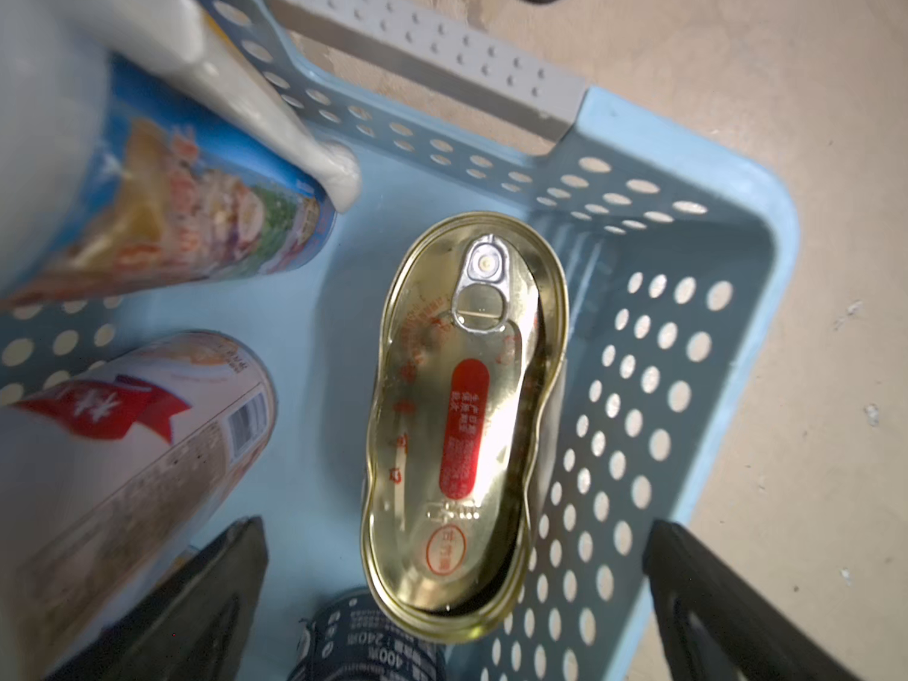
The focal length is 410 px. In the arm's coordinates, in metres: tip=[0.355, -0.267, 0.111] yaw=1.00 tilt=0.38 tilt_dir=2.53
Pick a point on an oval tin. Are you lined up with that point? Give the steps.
Oval tin: pixel (464, 425)
Where the gripper would land: (462, 473)
Error right in the picture ≈ 0.000 m
Error up in the picture ≈ 0.014 m
Picture right, in the arm's axes = (cos(yaw), sin(yaw)) = (cos(1.00), sin(1.00)) = (0.540, 0.841)
Picture up, in the arm's axes = (-sin(yaw), cos(yaw)) = (-0.841, 0.540)
Move = error right · picture right + error up · picture up = 0.000 · (0.540, 0.841) + 0.014 · (-0.841, 0.540) = (-0.012, 0.008) m
Target = tip + move = (0.355, -0.267) + (-0.012, 0.008) = (0.343, -0.259) m
Distance to move = √((-0.012)² + 0.008²) = 0.014 m
Lined up (within 0.02 m)? 0.014 < 0.02, so yes
